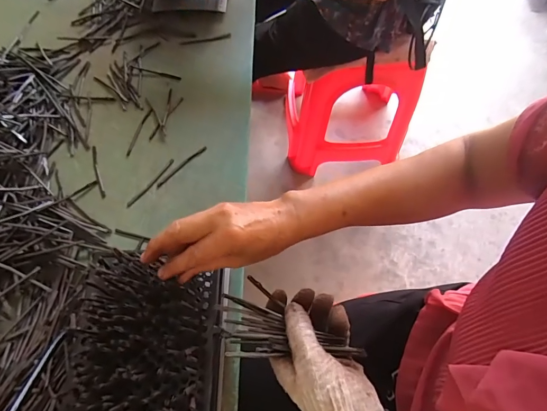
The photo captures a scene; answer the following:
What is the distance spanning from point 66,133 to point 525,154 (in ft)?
2.031

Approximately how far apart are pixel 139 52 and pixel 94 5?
17.9cm

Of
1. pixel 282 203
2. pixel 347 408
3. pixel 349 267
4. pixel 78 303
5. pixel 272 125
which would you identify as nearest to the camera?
pixel 347 408

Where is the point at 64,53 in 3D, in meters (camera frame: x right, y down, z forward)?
(-0.388, -0.281, 0.664)

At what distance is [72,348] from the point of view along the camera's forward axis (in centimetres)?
40.7

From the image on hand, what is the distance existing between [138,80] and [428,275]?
971 mm

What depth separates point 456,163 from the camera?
369 mm

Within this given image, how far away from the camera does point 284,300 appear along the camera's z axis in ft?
1.186

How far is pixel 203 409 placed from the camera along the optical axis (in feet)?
1.087

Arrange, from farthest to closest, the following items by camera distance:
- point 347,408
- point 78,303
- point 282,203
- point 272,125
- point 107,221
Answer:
point 272,125 > point 107,221 > point 78,303 > point 282,203 > point 347,408

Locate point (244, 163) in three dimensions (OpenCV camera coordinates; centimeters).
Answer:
(-4.5, -6.4, 54.5)

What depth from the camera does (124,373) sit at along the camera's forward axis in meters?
0.310

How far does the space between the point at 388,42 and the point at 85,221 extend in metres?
0.720

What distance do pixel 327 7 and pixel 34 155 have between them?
0.649 meters

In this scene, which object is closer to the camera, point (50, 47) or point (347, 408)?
point (347, 408)

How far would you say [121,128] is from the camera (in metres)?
0.580

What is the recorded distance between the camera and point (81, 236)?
1.612 ft

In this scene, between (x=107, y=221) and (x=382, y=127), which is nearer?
(x=107, y=221)

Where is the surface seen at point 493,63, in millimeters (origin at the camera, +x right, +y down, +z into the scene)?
(1040, -666, 1665)

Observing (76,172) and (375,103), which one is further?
(375,103)

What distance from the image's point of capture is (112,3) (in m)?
0.721

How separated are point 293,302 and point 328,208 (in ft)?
0.328

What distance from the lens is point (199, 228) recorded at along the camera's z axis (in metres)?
0.312
